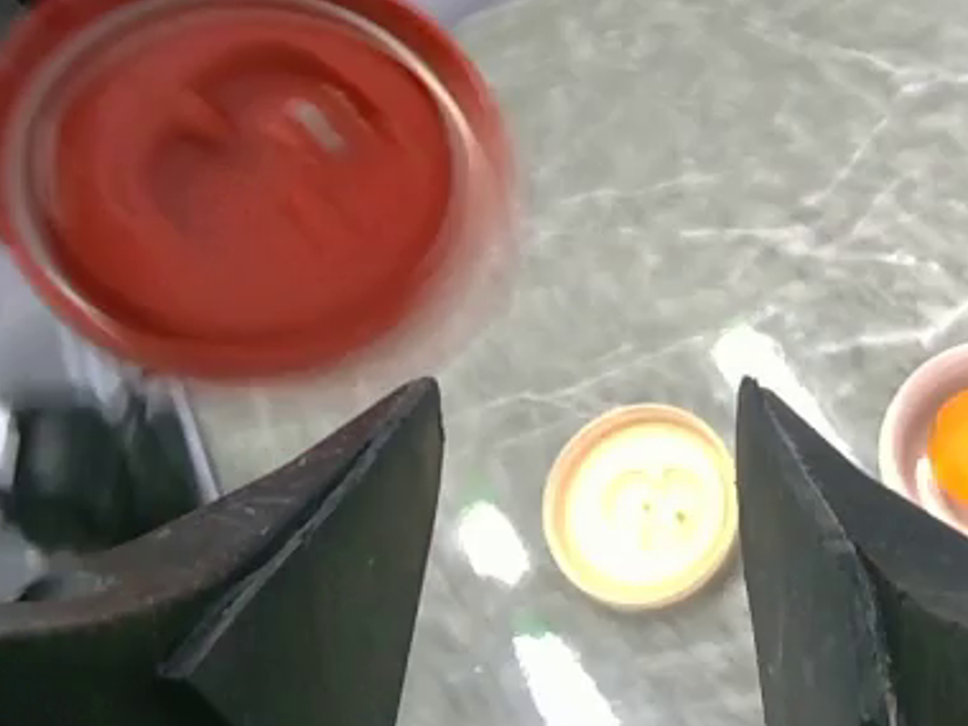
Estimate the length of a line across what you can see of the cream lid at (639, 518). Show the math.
True size ≈ 12.0 cm
Opposite edges: (639, 406), (639, 610)
Apparent size = 610 − 406 = 204 px
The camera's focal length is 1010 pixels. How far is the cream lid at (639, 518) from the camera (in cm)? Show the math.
Distance from the camera = focal length × true size / apparent size = 1010 × 12.0 / 204 = 59.4 cm
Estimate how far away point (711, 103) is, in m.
0.72
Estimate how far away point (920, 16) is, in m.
0.70
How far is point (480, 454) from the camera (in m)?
0.65
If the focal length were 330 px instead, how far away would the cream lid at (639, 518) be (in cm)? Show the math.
Distance from the camera = focal length × true size / apparent size = 330 × 12.0 / 204 = 19.4 cm
